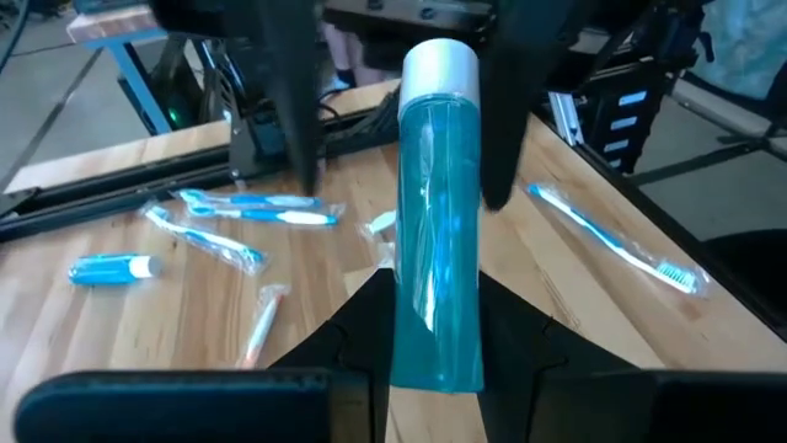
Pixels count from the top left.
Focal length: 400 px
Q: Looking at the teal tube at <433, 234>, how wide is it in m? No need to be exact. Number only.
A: 0.02
